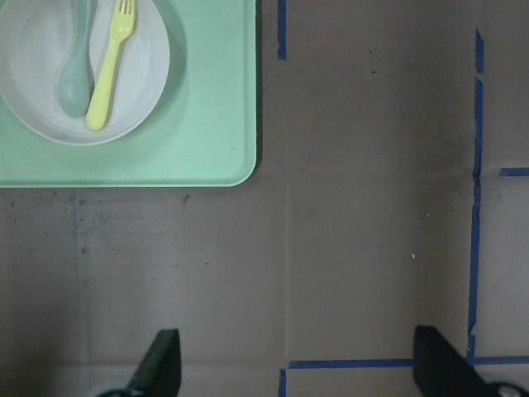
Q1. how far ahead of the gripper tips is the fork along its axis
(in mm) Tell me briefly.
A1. 299 mm.

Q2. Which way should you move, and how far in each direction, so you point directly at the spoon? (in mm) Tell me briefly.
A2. I'd say 230 mm left and 158 mm up.

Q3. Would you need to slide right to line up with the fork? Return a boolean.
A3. false

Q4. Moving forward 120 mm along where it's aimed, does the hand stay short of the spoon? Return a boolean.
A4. true

